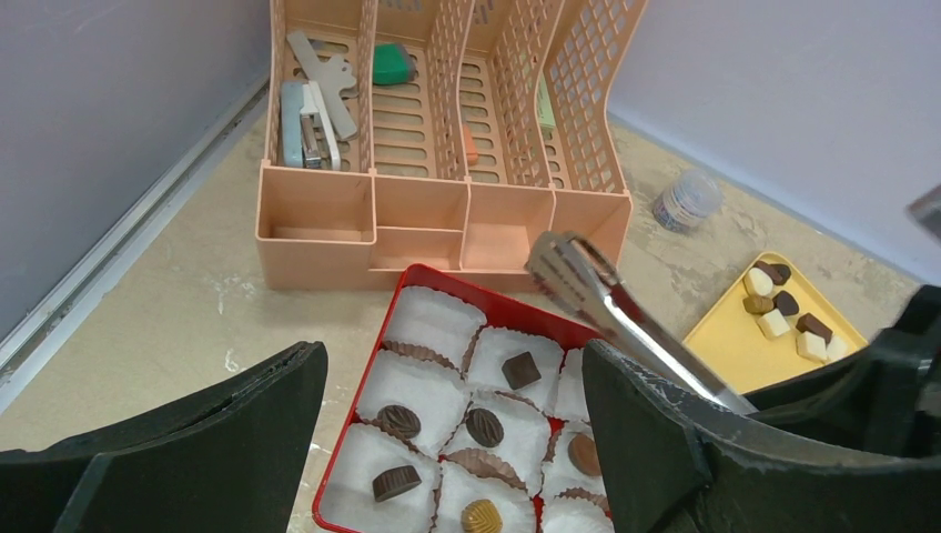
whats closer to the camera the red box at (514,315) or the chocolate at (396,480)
The chocolate sits closer.
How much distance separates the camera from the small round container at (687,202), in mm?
544 mm or so.
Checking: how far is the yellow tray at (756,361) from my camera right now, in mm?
Maybe 524 mm.
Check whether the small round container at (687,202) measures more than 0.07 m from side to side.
No.
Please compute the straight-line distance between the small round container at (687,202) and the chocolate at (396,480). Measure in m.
Approximately 0.427 m.
